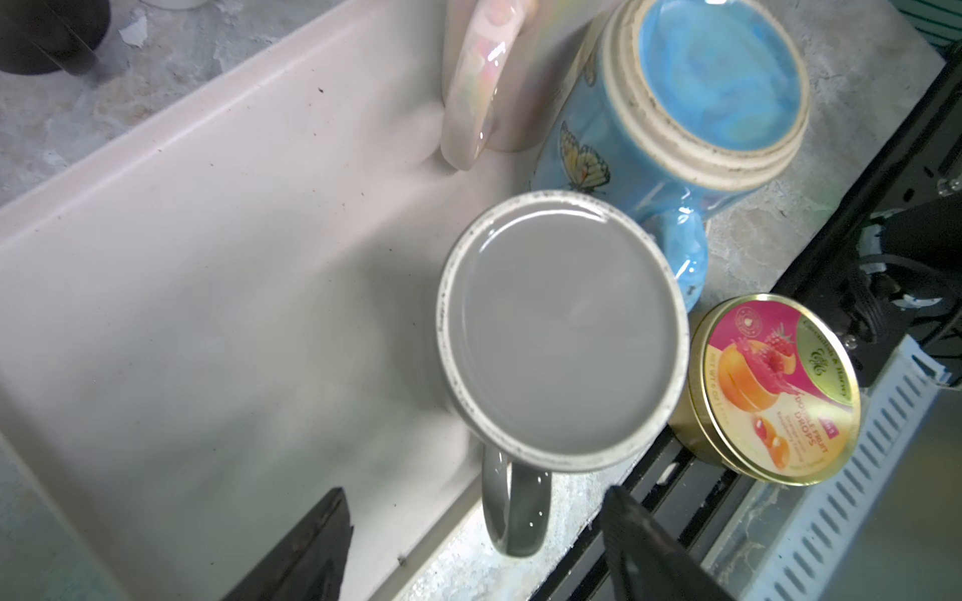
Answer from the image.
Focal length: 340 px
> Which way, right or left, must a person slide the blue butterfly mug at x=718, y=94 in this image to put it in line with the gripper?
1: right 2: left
2
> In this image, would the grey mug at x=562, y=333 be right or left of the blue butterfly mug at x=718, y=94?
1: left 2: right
1
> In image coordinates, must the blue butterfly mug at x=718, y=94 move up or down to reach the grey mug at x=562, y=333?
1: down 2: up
1
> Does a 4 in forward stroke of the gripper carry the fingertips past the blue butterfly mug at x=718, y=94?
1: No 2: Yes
2
